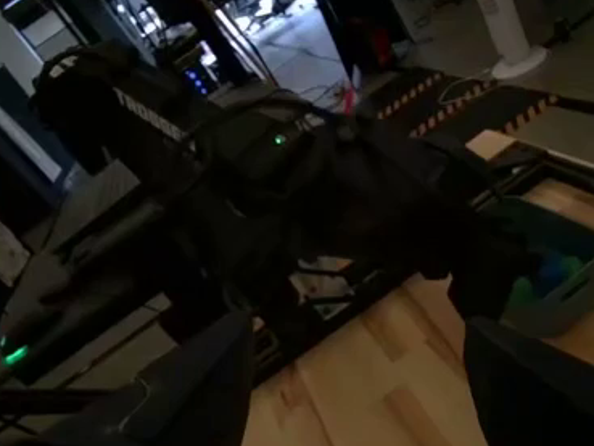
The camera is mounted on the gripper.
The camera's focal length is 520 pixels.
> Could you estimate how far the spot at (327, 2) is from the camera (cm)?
367.7 centimetres.
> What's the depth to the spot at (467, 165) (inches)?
15.6 inches.
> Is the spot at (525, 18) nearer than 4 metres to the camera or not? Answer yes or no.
Yes.
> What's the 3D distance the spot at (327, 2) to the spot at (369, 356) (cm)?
352.9 centimetres.
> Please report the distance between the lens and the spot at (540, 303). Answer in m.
0.436 metres.
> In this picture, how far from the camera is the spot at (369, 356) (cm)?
56.8 centimetres.
